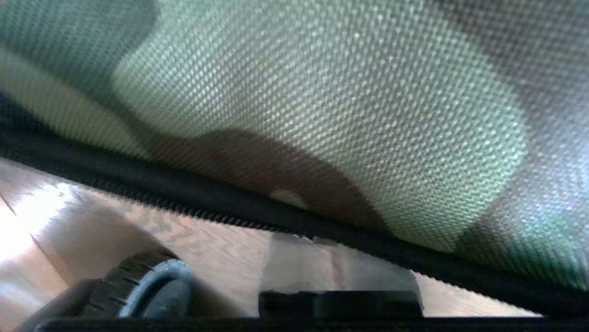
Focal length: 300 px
depth from camera for pixel (24, 214)
(Unit: cm) No need to be exact.
Answer: 57
I'd like the distance from the camera to pixel (240, 254). (Unit: cm) No need to be exact.
Answer: 39
how far away is pixel (24, 214) from pixel (199, 247)
(Unit: cm) No need to be exact.
Answer: 43
Depth of pixel (92, 228) minus depth of pixel (199, 247), in cm? No need to be exact.
Answer: 9
